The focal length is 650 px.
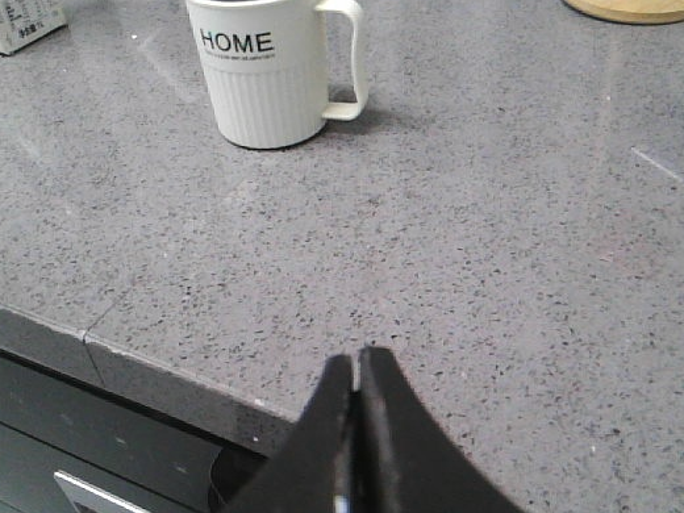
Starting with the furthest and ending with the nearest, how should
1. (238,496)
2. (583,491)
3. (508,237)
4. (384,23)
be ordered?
(384,23) → (508,237) → (583,491) → (238,496)

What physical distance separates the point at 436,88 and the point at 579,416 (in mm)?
281

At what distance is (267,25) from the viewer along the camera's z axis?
358 millimetres

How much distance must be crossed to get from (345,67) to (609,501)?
0.366 m

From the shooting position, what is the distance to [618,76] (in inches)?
18.36

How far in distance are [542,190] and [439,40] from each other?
219 millimetres

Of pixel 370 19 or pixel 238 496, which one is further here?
pixel 370 19

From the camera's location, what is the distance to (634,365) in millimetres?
275

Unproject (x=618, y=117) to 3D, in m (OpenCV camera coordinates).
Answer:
(0.183, -0.092, 0.424)

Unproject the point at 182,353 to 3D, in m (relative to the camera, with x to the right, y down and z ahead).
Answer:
(-0.072, 0.043, 0.295)

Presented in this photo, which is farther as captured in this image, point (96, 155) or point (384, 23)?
point (384, 23)

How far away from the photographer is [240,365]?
28.8 centimetres

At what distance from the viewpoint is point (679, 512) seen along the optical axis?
0.749ft

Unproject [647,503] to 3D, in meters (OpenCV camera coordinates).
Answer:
(0.107, 0.086, 0.232)

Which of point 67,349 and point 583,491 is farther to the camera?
point 67,349

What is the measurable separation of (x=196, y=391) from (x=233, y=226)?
0.105 m

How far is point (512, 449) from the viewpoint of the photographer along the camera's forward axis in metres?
0.250

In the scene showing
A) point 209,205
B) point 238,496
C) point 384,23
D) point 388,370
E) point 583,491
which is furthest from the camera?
point 384,23

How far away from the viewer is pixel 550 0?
0.581 meters

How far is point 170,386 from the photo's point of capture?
0.972 feet

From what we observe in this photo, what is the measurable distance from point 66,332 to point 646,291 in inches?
10.78

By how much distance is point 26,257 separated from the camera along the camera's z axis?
352mm
